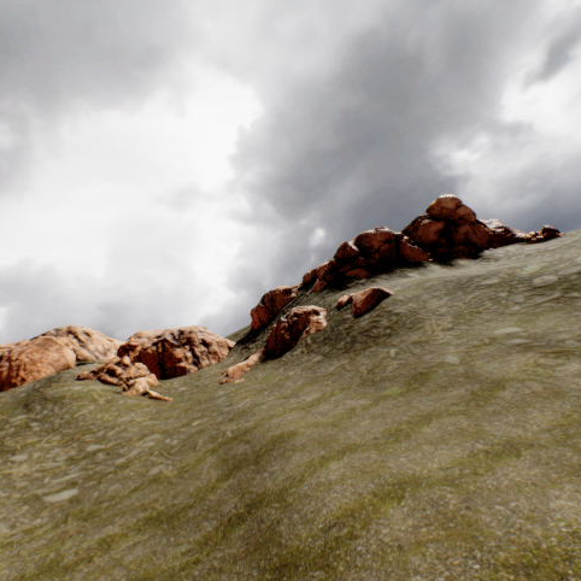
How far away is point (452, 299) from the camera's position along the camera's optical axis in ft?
77.1

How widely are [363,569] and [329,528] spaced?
148 centimetres

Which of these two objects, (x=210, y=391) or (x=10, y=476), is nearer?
(x=10, y=476)

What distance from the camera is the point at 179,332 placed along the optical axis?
4407cm

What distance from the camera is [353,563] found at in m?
6.85

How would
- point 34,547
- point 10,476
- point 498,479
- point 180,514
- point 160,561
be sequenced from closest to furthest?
point 498,479 < point 160,561 < point 180,514 < point 34,547 < point 10,476

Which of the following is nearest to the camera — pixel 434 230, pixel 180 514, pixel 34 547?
pixel 180 514

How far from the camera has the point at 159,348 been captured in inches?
1634

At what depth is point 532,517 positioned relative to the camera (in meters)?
6.63

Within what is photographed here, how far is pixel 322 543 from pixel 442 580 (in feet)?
8.34

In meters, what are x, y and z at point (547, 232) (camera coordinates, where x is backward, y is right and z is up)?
(-37.34, 24.75, 5.62)

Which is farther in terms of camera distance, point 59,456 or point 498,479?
point 59,456

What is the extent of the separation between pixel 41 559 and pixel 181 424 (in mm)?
9907

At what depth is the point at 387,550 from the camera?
6.82 meters

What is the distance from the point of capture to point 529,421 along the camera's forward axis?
10.5 metres

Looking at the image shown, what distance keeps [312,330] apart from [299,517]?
21427 mm

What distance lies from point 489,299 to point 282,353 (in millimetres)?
15225

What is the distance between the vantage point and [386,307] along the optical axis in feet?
83.5

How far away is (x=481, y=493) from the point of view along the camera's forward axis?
298 inches

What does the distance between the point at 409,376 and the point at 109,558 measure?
12.1m

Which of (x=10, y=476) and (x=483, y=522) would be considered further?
(x=10, y=476)

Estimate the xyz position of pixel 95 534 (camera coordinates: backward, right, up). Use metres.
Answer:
(-12.73, -6.33, -7.92)

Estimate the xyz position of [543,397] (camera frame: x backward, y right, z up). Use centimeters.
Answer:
(-1157, 741, -313)
